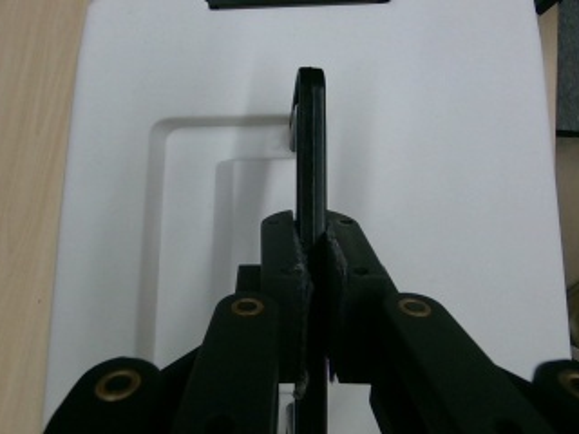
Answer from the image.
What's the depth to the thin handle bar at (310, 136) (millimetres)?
About 110 millimetres.
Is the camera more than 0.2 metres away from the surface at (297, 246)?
nope
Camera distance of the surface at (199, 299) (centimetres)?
It's about 18.3 centimetres away.
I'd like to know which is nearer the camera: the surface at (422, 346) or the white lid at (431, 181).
The surface at (422, 346) is the nearer one.
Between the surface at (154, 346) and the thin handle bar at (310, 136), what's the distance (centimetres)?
My estimate is 12.7 centimetres.
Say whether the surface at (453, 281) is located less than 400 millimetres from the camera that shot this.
yep
